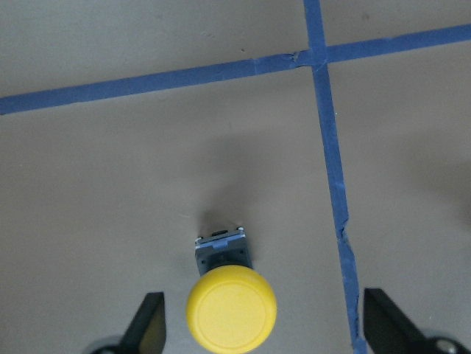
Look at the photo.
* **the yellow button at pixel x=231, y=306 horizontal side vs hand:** left
